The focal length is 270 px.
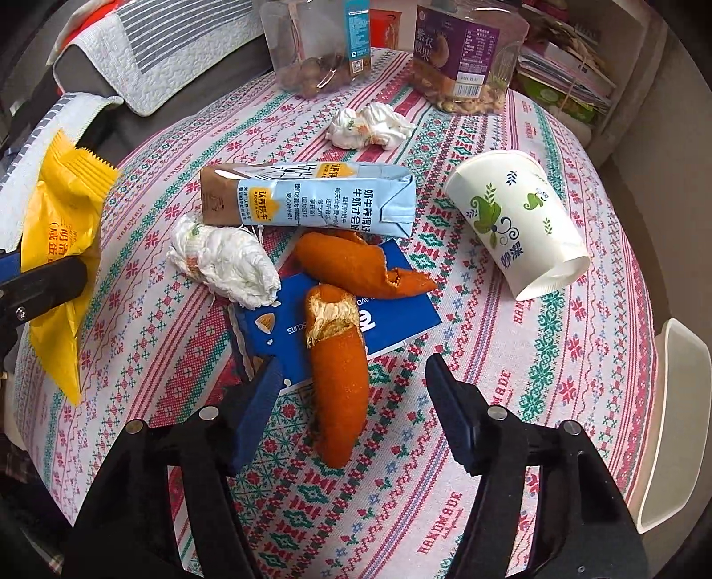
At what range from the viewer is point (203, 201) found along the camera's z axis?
0.133 meters

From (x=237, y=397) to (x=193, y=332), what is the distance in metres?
0.087

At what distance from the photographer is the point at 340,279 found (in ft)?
0.411

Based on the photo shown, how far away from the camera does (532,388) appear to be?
127mm

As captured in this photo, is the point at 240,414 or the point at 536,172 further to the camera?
the point at 536,172

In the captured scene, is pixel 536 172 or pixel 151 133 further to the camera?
pixel 151 133

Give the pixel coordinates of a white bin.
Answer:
(672, 419)

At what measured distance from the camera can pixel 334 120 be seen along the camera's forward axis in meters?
0.191

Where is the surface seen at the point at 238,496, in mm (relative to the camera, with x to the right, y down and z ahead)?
(-63, 110, 106)

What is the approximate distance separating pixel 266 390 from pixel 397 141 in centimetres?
19.9

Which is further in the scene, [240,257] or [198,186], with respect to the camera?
[198,186]

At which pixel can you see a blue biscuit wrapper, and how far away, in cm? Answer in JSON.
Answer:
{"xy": [396, 321], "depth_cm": 12.8}

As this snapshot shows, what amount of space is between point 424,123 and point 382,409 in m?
0.244

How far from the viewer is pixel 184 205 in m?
0.185

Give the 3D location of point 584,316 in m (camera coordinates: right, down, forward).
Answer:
(0.160, 0.018, 0.142)

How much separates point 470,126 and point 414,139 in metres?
0.069

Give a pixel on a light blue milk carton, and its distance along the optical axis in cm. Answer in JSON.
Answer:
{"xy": [312, 196], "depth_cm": 12.5}

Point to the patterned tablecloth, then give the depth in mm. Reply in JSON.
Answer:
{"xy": [579, 356], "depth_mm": 131}

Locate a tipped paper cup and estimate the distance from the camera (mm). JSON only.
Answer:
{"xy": [516, 223], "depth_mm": 121}

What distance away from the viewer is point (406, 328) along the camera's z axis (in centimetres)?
12.7

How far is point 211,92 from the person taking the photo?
0.578 metres

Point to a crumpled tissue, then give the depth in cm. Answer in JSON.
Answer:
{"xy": [223, 263], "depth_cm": 12.7}

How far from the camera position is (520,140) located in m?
0.217
